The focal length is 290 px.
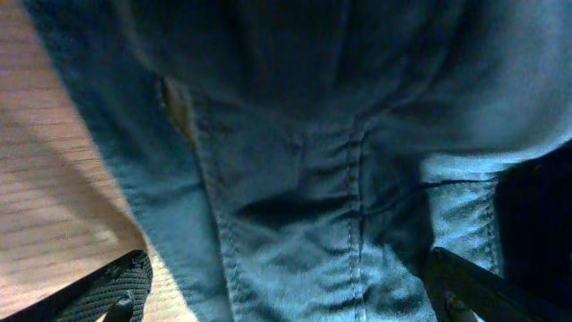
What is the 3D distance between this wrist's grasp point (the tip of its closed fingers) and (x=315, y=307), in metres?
0.02

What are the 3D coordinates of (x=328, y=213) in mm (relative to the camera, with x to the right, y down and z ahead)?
(13, 17, 94)

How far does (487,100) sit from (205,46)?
84 mm

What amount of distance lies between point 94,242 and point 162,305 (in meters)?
0.03

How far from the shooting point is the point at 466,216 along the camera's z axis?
9.9 cm

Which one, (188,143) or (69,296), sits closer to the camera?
(69,296)

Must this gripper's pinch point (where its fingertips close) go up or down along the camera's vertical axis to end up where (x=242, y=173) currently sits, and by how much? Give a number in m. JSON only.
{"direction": "up", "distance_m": 0.030}

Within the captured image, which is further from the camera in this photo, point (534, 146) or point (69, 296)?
point (534, 146)

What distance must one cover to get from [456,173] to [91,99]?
111mm

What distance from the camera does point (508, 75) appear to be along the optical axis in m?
0.09

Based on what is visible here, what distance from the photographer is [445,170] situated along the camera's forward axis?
0.10 meters

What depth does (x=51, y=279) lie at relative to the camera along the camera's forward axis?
9.2cm

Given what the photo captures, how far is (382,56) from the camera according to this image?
0.08 meters

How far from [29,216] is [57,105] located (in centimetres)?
3.5

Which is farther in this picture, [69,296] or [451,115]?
[451,115]

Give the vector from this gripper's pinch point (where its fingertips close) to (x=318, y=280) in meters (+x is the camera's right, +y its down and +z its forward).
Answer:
(0.011, 0.007, 0.004)

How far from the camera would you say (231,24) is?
0.238 ft

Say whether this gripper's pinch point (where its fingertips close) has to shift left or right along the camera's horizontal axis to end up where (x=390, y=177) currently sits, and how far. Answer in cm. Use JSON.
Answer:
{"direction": "right", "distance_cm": 3.4}

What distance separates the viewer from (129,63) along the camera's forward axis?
7.4 centimetres

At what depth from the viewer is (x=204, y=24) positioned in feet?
0.23

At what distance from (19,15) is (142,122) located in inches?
1.31

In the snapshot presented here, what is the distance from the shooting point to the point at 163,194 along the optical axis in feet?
0.29

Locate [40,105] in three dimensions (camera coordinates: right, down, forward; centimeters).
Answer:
(-6.2, -1.4, 7.2)

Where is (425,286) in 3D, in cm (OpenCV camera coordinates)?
(4.6, 4.1, 9.5)

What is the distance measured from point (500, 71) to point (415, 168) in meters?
0.04
